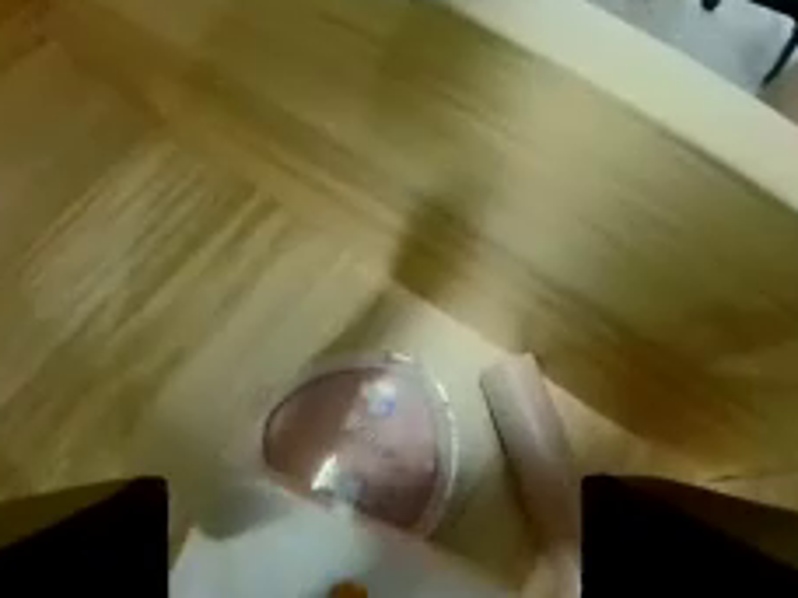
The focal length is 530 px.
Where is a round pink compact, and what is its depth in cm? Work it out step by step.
Pixel: (358, 442)
Edge pixels: (284, 396), (449, 465)
Size in the image = sqrt((449 - 284)**2 + (465 - 396)**2) = 179 px
Actual size ~ 4.7 cm
Depth = focal length * actual size / size in the image = 530 * 4.7 / 179 = 13.9 cm
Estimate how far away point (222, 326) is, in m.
0.144
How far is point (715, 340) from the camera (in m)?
0.083
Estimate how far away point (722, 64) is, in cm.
140.8
